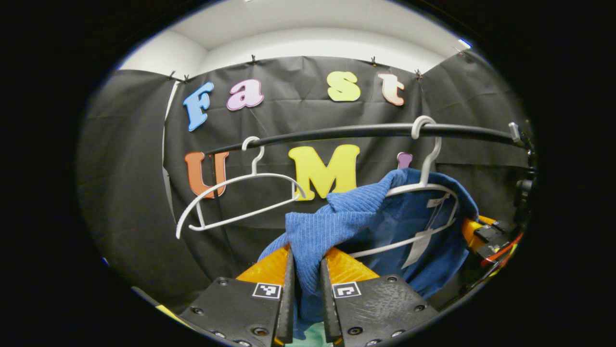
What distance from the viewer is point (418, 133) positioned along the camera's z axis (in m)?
0.134

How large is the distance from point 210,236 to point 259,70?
3.573 feet

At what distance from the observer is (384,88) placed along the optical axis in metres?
0.637

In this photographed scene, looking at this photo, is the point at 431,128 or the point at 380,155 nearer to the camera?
the point at 431,128

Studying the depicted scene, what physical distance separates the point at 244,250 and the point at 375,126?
35.30 inches

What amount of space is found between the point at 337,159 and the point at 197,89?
960 millimetres

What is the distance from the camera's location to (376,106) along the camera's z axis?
0.658m

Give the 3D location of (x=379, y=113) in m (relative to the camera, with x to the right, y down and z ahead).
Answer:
(0.369, -0.373, 0.661)

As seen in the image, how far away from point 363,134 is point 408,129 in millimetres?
58

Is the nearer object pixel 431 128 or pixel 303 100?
pixel 431 128

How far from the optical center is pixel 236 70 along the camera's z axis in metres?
0.597

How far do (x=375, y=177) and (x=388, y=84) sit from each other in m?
0.617

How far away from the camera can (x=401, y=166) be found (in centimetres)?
68.4

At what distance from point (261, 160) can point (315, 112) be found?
0.360 metres

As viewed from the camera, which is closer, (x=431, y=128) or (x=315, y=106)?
(x=431, y=128)

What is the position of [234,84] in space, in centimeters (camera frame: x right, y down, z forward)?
(-39.2, -56.9, 61.8)

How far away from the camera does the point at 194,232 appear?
2.247 feet

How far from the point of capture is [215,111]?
638 mm

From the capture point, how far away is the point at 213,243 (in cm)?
70.8

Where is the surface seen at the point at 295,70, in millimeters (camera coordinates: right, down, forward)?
(-60, -632, 619)

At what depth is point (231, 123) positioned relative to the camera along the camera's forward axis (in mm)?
655
